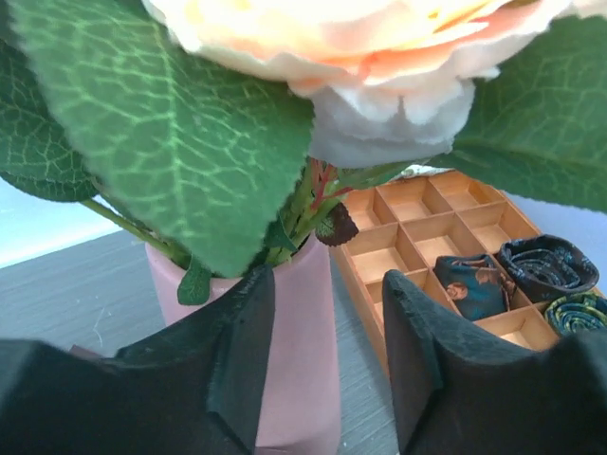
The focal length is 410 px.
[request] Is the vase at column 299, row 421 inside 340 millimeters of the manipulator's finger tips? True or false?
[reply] True
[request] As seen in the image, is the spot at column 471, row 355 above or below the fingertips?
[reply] Below
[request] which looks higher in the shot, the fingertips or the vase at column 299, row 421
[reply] The fingertips
